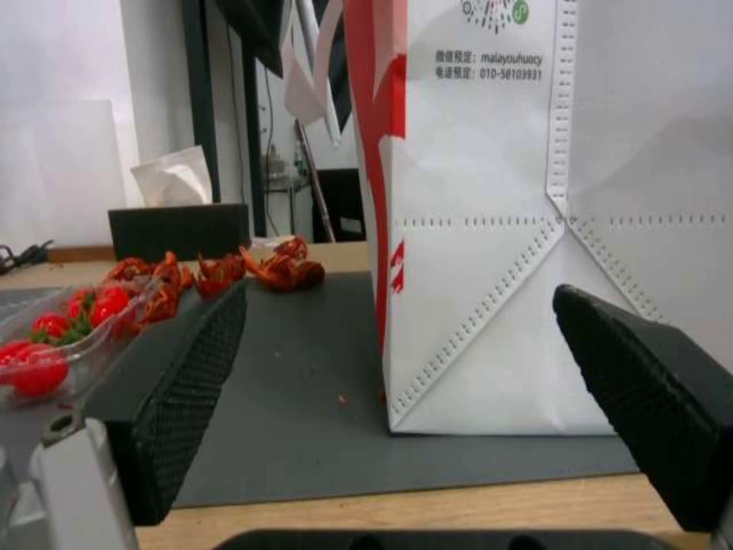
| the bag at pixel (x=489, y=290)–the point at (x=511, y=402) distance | 5.4 cm |
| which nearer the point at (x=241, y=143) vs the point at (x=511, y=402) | The point at (x=511, y=402) |
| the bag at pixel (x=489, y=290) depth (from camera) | 21.1 cm |
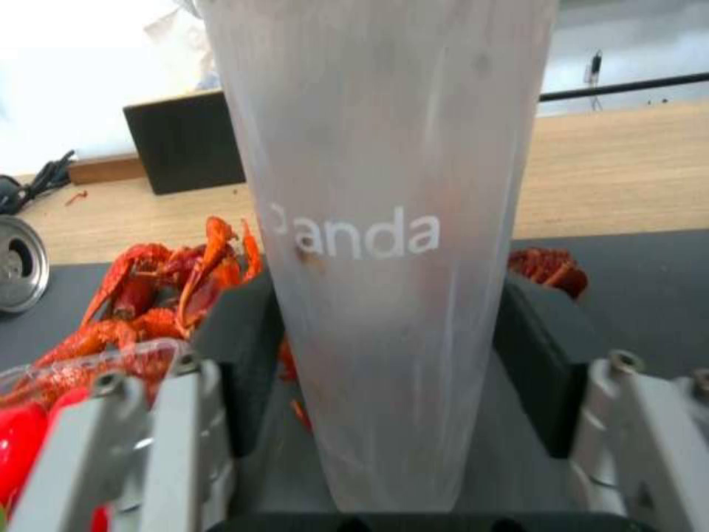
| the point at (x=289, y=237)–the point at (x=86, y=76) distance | 54.1 cm |
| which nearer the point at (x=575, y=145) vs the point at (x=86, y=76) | The point at (x=575, y=145) |
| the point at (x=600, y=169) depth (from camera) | 32.6 cm |
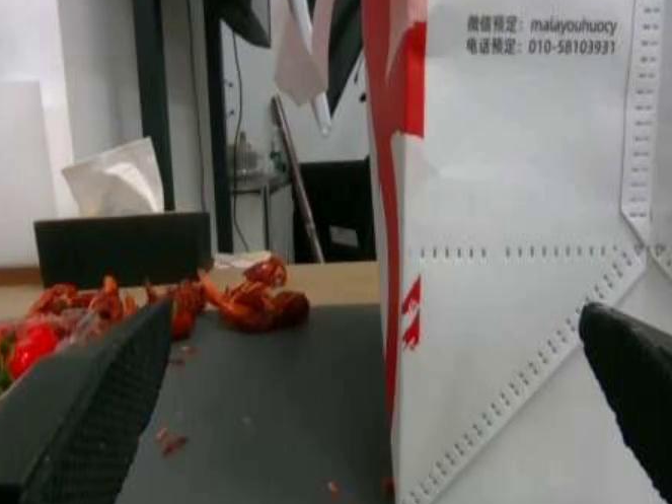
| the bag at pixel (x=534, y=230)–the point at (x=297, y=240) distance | 267.4 cm |
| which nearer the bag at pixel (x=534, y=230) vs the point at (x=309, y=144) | The bag at pixel (x=534, y=230) |
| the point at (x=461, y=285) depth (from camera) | 19.9 cm |
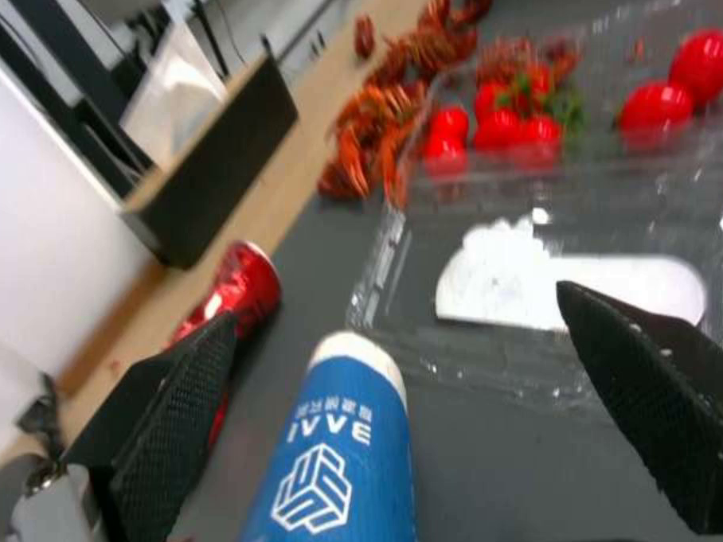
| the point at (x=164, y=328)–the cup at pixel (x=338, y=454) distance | 32.2 cm |
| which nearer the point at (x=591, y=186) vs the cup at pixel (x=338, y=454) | The cup at pixel (x=338, y=454) |
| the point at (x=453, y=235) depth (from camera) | 25.0 cm |
